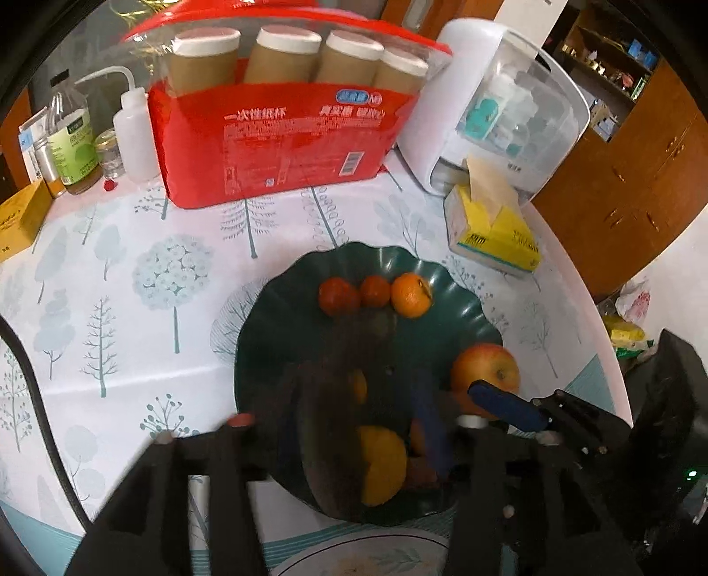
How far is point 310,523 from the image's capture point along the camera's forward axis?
0.151 metres

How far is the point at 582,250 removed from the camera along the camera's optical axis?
47.73 inches

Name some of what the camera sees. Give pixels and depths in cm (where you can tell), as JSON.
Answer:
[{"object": "apple", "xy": [484, 367], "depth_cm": 18.5}, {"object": "bowl", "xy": [283, 310], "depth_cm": 21.2}, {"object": "yellow box", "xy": [19, 217]}]

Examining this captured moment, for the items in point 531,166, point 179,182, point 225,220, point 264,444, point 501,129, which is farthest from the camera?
point 531,166

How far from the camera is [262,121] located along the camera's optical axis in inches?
7.59

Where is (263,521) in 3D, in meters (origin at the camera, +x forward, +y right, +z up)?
(0.142, -0.065, -0.161)

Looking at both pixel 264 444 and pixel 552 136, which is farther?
pixel 552 136

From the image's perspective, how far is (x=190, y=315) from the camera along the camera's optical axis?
204 millimetres

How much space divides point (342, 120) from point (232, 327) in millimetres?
223

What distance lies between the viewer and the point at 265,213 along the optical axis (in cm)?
28.0

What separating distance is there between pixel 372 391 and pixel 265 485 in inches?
4.45

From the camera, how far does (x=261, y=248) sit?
0.257m

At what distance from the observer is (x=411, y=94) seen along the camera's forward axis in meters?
0.229

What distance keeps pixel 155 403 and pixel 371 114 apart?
1.090 ft

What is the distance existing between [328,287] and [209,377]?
0.120 metres

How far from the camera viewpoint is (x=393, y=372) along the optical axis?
0.733ft

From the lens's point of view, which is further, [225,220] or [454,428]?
[225,220]

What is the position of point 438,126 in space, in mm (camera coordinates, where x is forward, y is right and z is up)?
(288, 111, 225)
